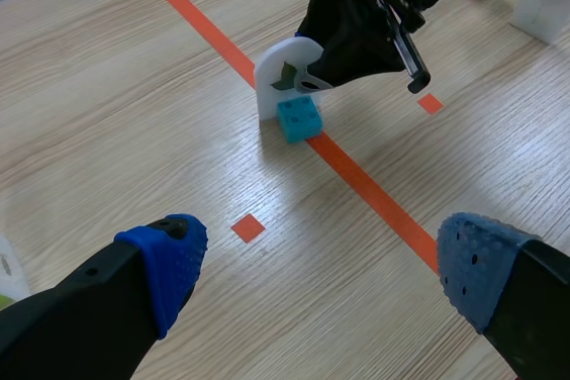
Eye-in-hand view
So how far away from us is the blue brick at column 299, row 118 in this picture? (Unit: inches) 13.6 inches
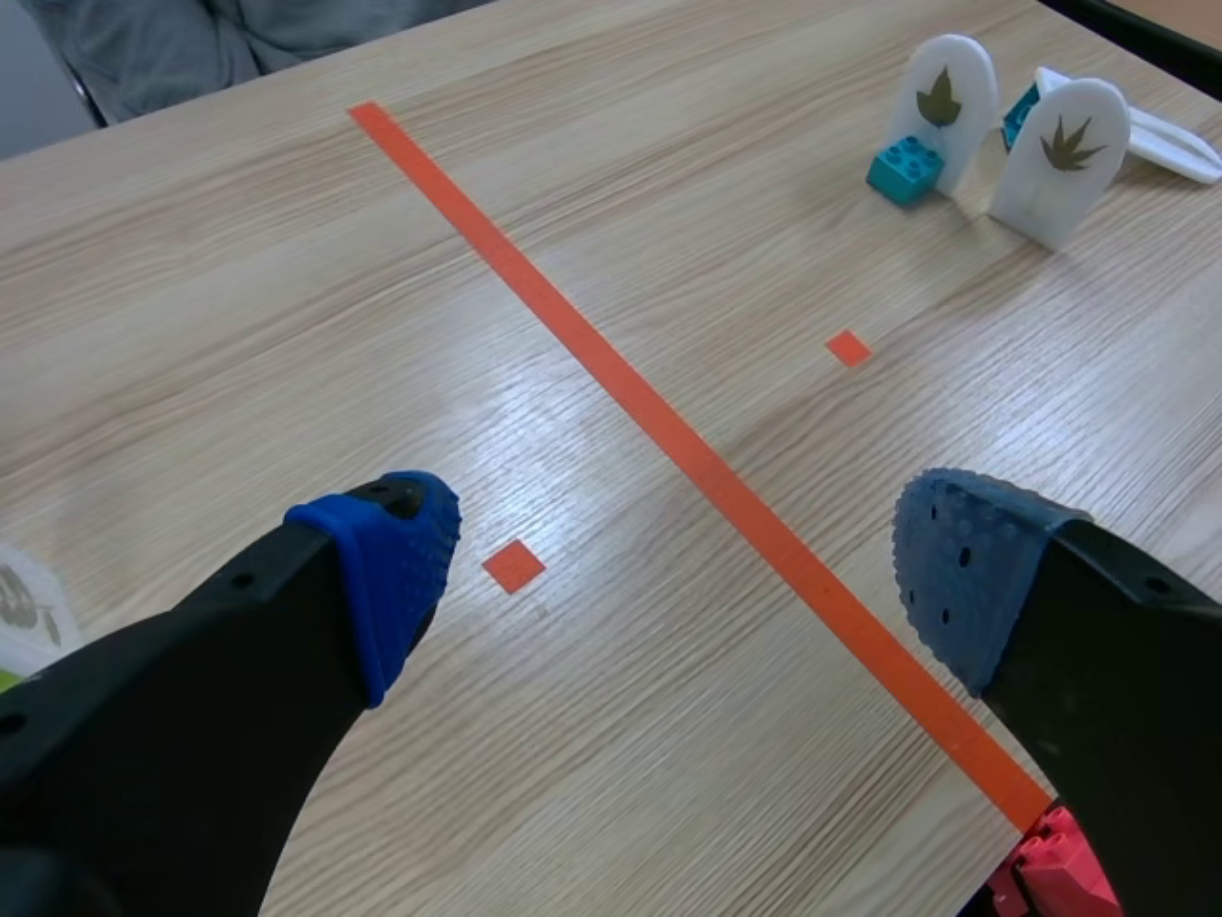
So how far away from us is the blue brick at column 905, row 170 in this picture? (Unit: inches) 17.8 inches
